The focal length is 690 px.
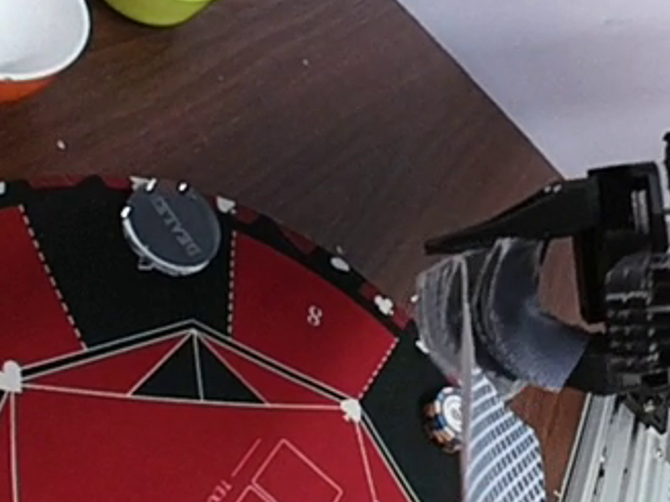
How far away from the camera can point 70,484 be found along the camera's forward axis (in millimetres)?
295

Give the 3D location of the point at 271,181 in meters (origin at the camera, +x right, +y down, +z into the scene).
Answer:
(-0.045, -0.049, 0.489)

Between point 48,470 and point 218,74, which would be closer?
point 48,470

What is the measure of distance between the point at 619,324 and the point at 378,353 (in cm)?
26.6

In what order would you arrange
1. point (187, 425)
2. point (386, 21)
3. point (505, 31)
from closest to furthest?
point (187, 425), point (386, 21), point (505, 31)

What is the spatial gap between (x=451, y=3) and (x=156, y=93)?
480 mm

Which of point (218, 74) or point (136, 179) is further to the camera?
point (218, 74)

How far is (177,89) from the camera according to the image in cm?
48.1

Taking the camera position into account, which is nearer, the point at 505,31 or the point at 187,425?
the point at 187,425

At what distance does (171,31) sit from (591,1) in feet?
1.62

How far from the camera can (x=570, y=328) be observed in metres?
0.28

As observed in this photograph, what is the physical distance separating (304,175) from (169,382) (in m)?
0.21

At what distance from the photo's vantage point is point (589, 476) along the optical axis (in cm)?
51.3

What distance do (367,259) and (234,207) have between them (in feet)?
0.36

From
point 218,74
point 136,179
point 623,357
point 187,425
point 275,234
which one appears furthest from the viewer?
point 218,74

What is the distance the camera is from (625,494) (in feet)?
1.72

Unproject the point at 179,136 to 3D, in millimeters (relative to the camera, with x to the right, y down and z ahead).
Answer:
(-107, -76, 458)

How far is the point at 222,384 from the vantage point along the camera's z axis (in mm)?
374

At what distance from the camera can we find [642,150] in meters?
0.78

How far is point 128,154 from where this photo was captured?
422 millimetres

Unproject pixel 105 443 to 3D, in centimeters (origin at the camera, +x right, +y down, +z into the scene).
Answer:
(-11.3, 9.3, 31.7)

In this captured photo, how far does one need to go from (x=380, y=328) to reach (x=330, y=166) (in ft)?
0.46

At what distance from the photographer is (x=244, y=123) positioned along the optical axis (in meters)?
0.50
